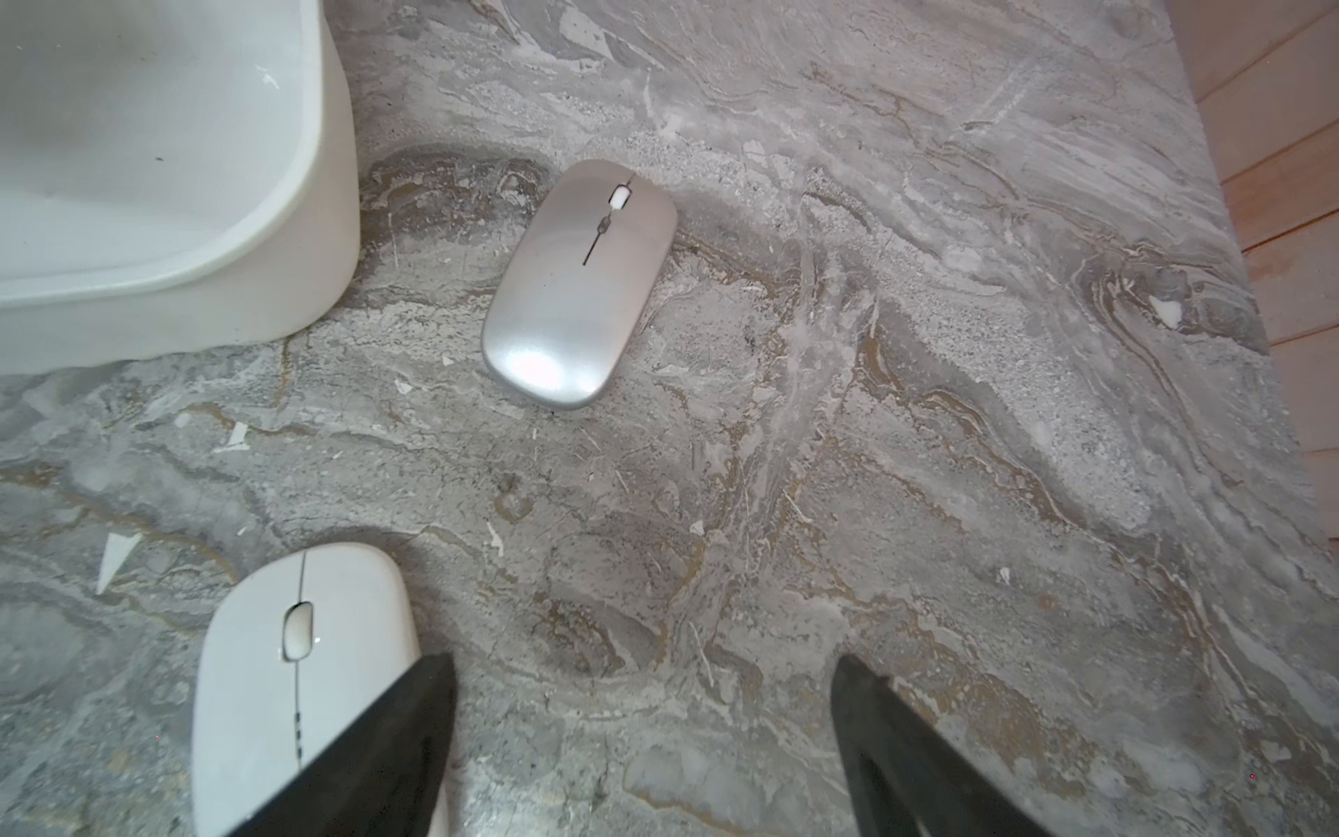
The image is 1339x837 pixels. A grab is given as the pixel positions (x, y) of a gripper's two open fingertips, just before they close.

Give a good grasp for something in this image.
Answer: [[503, 243], [667, 326]]

